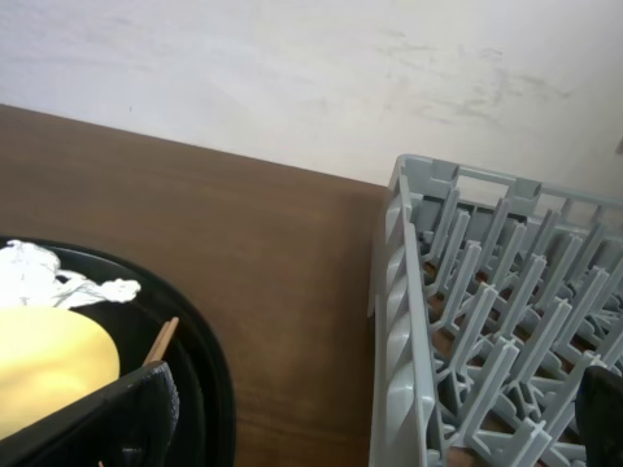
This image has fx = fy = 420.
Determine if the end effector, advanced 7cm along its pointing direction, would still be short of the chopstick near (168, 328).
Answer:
Yes.
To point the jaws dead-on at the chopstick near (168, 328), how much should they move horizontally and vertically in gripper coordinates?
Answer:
Left 14.7cm / down 11.5cm.
